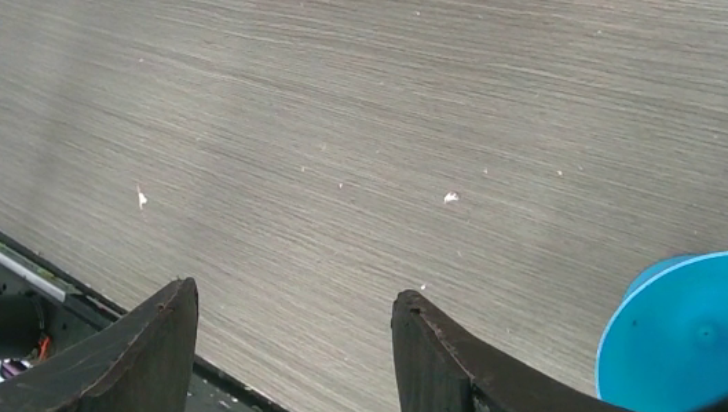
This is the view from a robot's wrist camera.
depth of the surface at (544, 106) - 384 millimetres
measured distance the surface at (541, 59) to the surface at (130, 134) - 356 millimetres
distant one of the surface at (352, 261), the surface at (130, 134) - the surface at (130, 134)
depth reading for the surface at (551, 229) - 377 millimetres
the surface at (593, 259) z-depth - 365 millimetres
